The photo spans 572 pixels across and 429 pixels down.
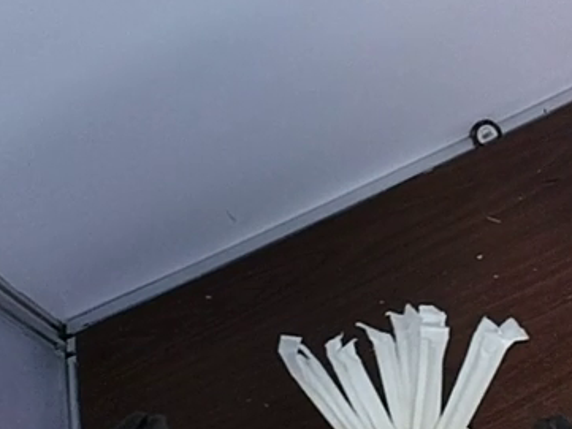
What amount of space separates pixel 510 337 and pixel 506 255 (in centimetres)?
27.0

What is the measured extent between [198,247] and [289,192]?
13.6 cm

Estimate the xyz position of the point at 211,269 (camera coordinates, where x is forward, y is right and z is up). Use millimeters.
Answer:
(647, -91, -68)

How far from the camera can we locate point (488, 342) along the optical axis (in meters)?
0.271

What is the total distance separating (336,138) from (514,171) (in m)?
0.209

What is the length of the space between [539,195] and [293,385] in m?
0.331

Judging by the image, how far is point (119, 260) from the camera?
0.647 metres

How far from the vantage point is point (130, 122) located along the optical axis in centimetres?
51.6

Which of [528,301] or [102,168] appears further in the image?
[102,168]

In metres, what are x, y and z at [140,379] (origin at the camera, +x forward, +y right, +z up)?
(0.587, -0.171, -0.191)

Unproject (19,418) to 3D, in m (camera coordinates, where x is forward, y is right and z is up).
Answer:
(0.547, -0.315, -0.241)

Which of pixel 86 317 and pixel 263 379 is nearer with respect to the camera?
pixel 263 379

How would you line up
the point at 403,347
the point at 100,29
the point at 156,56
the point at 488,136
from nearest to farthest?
the point at 403,347
the point at 100,29
the point at 156,56
the point at 488,136

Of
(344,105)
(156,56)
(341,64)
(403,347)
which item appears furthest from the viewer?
(344,105)

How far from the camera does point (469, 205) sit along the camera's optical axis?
22.31 inches

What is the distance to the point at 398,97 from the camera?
57.6 centimetres

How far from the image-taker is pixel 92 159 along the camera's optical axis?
0.534 m

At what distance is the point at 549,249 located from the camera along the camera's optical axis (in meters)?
0.499

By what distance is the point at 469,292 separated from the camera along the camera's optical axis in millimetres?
507

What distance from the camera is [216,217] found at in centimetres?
63.7

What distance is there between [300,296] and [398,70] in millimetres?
268

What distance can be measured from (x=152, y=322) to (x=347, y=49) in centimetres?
38.9
